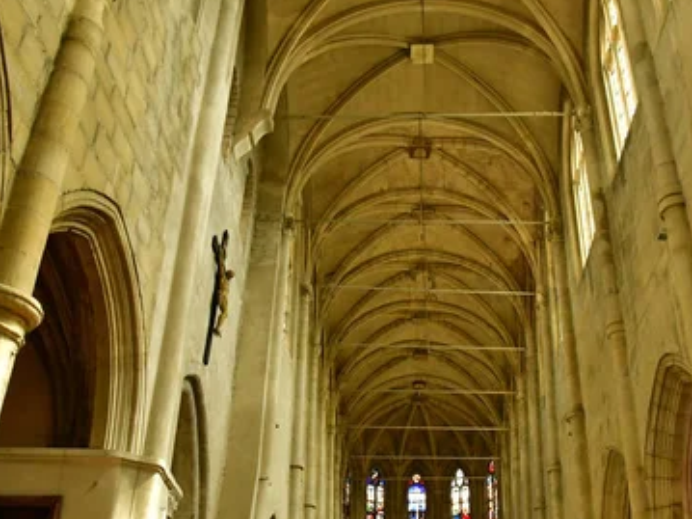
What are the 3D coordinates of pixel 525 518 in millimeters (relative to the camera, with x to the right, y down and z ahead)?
(5190, 7484, 25078)

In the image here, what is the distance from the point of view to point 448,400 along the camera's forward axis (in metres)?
35.7

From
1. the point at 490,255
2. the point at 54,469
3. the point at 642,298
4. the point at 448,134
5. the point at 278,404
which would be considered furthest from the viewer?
the point at 490,255

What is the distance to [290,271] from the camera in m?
20.5

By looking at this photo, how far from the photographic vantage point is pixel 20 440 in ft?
30.8

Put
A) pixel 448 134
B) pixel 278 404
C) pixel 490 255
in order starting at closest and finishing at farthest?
pixel 278 404 < pixel 448 134 < pixel 490 255

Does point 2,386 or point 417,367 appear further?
point 417,367

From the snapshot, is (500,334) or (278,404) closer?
(278,404)

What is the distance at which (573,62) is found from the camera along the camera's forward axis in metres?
16.2

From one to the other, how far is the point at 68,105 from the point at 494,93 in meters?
13.9

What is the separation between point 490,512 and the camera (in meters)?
36.1

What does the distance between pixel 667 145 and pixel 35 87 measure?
24.5 ft

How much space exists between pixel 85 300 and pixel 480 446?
30804 millimetres

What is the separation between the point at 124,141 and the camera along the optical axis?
834 centimetres

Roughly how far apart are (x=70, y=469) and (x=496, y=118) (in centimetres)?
1440

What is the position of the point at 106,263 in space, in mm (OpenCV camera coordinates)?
(-2156, 41, 8233)

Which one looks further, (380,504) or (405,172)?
(380,504)

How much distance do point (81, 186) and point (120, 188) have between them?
0.85 metres

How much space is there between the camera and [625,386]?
13.0 m

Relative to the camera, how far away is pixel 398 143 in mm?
21581

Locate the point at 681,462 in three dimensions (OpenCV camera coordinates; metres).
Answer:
(4.65, 2.81, 11.89)

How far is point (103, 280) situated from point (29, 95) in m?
2.20

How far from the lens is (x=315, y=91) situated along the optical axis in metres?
19.5
